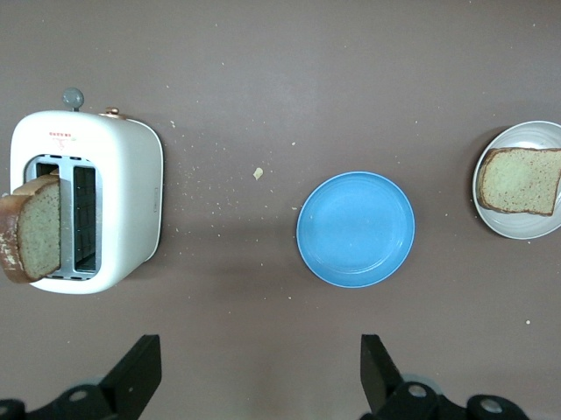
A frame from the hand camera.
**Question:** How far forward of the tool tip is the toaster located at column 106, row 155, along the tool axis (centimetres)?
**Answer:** It's 23.6 cm.

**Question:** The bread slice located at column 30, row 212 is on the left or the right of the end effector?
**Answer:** Should be left.

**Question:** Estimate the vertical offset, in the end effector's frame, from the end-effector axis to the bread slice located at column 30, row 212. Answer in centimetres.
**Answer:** Move 4.8 cm up.

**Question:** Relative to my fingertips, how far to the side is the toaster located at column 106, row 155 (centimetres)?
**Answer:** From here, 19.4 cm left.

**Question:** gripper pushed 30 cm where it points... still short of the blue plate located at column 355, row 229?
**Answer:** Yes

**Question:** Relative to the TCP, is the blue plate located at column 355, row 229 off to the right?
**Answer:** Yes

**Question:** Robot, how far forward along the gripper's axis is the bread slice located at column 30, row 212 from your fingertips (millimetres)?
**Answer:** 185 mm from the fingertips.

